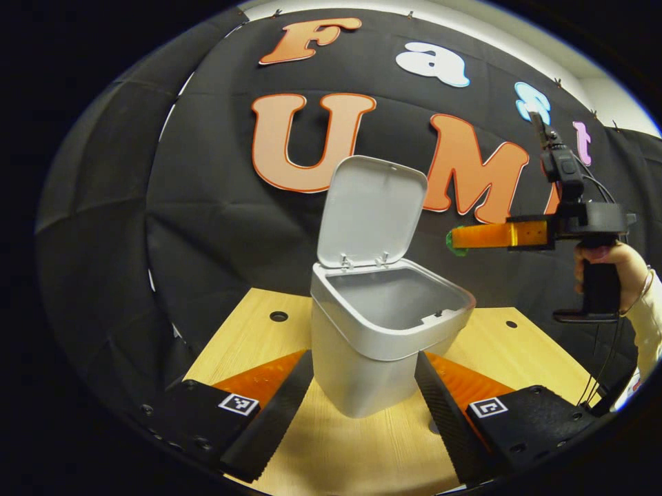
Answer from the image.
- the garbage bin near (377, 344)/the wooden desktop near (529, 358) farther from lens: the wooden desktop
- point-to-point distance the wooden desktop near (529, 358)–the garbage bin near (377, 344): 69.4 cm
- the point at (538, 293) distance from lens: 71.9 cm
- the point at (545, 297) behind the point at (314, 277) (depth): 35.6 cm
